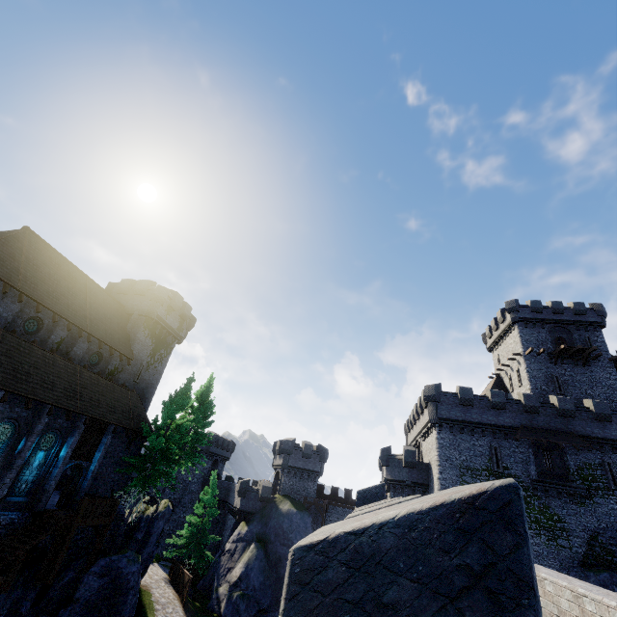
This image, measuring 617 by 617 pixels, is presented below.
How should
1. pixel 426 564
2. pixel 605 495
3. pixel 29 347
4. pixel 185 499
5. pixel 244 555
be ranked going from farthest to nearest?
pixel 185 499, pixel 244 555, pixel 605 495, pixel 29 347, pixel 426 564

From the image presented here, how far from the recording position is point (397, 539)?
1654mm

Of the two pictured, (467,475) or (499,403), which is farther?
(499,403)

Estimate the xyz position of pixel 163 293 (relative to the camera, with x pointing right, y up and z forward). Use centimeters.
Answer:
(-1564, 161, 3325)

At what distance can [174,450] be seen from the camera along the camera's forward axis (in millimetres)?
25141

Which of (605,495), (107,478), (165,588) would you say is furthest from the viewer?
(165,588)

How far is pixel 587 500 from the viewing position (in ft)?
88.2

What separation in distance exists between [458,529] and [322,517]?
4459 cm

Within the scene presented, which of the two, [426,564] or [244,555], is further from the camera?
[244,555]

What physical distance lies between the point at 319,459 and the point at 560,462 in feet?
89.7

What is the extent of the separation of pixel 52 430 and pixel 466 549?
2641cm

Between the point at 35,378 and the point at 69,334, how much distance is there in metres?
5.71

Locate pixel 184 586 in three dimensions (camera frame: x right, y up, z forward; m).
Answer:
(-11.85, -26.60, 29.50)

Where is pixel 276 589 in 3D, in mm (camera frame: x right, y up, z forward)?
(-3307, -28780, 31594)

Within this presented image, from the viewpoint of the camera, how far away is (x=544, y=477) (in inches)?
1121

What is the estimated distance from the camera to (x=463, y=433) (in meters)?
30.9

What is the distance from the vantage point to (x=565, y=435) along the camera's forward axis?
2908cm

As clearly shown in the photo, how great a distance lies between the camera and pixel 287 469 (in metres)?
41.7

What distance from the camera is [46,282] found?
22.8 metres

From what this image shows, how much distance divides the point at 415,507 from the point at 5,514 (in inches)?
1028

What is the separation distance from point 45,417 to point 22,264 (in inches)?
416

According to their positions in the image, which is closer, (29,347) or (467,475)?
(29,347)

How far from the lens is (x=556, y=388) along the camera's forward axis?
3675 cm
